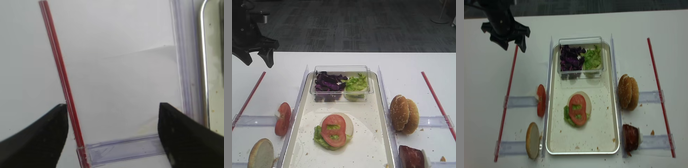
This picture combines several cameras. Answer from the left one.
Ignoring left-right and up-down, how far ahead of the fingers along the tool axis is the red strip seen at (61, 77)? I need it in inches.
4.7in.
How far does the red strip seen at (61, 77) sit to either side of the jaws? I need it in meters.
Left 0.071m.
